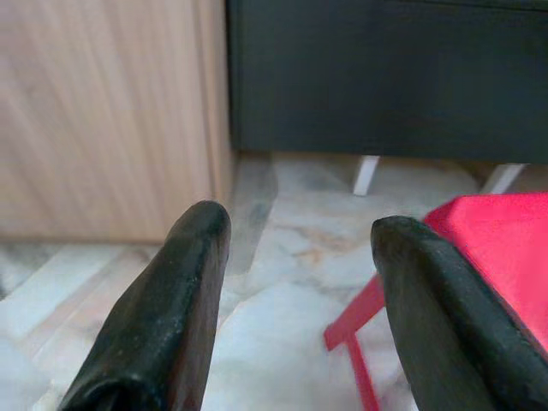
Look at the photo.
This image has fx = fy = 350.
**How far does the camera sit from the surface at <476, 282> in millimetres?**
65 mm

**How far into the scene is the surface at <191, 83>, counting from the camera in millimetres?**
487 mm

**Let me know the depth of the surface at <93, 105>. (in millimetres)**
511 mm

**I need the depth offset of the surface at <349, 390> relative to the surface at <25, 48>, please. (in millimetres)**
205 mm

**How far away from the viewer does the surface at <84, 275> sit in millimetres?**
782 mm

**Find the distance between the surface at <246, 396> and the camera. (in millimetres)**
636 mm

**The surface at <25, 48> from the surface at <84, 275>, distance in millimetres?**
504 mm

